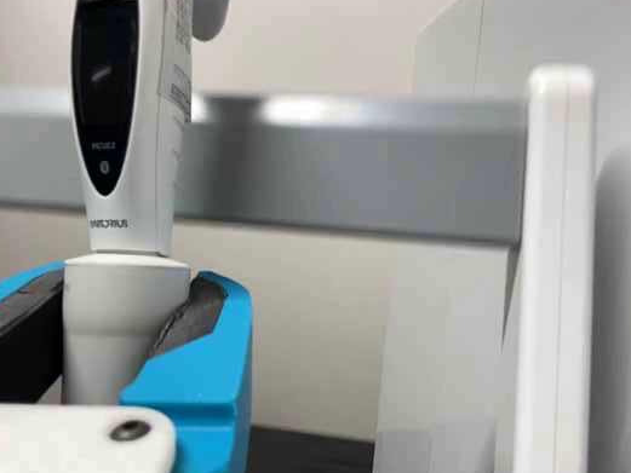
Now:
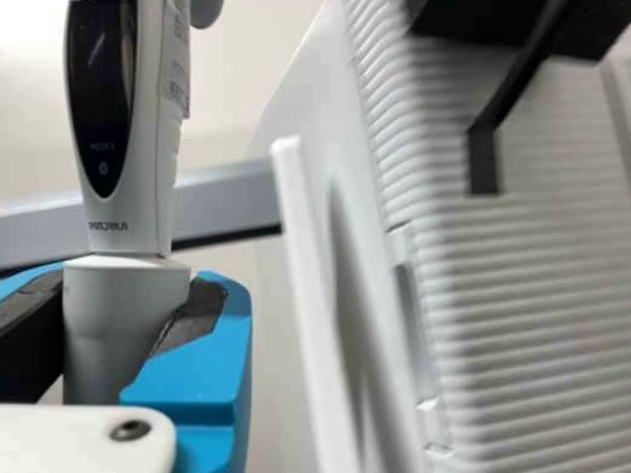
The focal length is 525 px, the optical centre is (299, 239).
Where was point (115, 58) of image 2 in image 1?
moved
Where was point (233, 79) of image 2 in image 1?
out of view
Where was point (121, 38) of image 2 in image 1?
moved
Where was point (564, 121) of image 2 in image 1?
out of view
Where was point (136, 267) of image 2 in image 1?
moved
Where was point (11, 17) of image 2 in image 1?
out of view
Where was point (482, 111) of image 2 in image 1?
out of view
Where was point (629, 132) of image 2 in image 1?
out of view
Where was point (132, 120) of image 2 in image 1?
moved
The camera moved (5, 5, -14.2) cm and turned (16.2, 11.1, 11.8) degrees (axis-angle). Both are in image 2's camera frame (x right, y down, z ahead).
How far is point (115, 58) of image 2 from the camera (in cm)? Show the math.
In image 1: it moved, so can't triangulate
Estimated depth ~ 10.6 cm
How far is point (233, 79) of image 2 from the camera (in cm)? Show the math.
In image 1: out of view, so can't triangulate
Estimated depth ~ 107.4 cm
